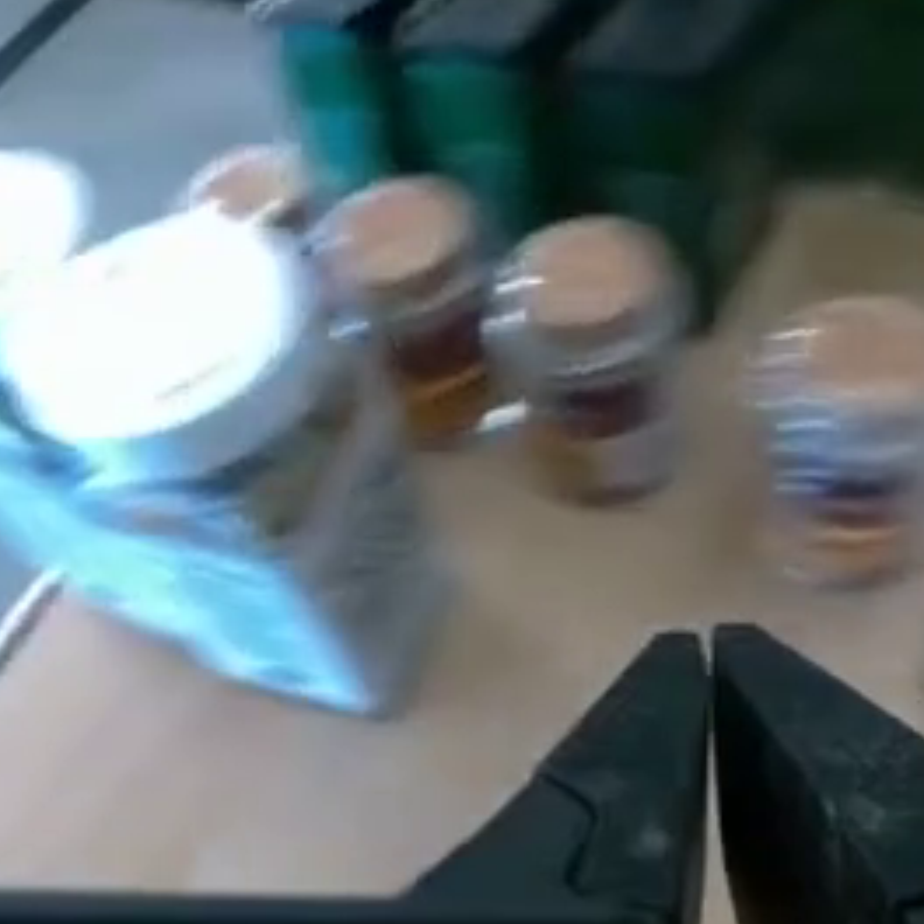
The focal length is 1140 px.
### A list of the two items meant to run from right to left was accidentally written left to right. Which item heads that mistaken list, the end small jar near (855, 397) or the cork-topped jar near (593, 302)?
The cork-topped jar.

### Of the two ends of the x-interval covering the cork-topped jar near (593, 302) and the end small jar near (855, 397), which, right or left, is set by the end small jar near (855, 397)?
Right.

